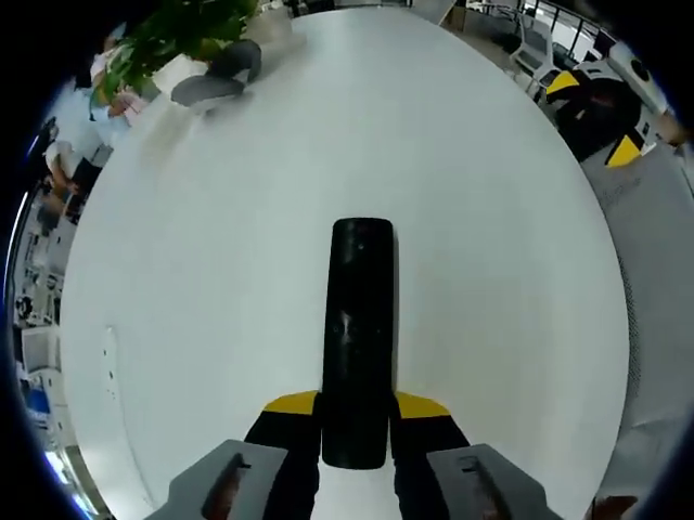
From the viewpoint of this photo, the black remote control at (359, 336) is 11.2 centimeters away.
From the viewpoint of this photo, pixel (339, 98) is 19.7 centimeters away.
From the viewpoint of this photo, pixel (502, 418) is 11.3 centimeters away.
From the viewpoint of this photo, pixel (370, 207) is 15.7 centimeters away.
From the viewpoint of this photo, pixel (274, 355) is 13.6 centimeters away.
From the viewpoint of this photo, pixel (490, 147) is 16.6 centimeters away.
